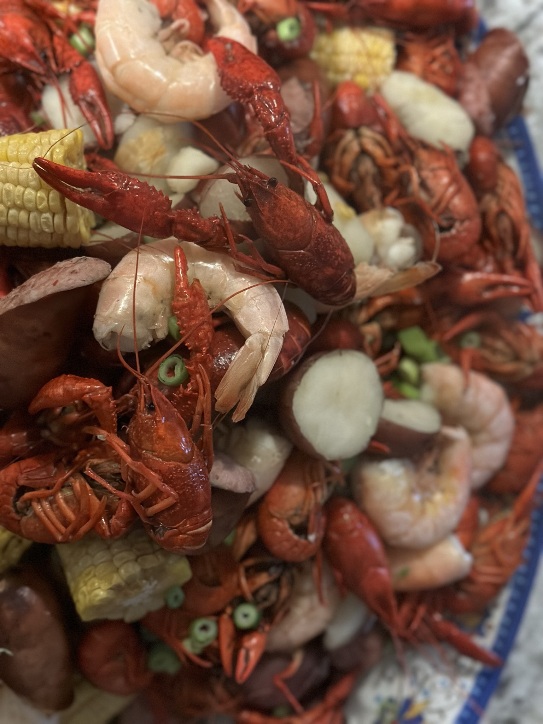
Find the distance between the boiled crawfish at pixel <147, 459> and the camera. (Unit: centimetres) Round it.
27 cm
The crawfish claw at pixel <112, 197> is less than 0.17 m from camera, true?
Nope
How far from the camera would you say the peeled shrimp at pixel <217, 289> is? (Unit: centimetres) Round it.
27 cm
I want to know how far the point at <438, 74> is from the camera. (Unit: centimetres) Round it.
39 cm
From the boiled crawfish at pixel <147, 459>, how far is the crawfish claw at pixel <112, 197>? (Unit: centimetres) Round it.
9 cm
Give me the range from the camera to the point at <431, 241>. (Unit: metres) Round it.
0.36 m
